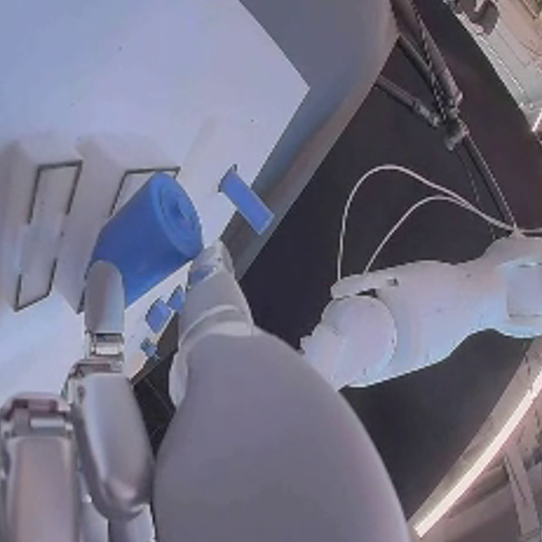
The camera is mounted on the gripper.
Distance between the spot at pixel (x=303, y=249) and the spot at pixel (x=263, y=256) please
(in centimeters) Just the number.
9.7
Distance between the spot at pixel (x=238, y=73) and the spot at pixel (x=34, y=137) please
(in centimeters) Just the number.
12.3
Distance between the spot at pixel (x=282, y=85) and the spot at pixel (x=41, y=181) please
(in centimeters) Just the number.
20.8
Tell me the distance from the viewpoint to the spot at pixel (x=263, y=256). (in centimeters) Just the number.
79.2
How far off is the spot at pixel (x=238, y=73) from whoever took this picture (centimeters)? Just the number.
17.5
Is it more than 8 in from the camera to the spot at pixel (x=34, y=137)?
no
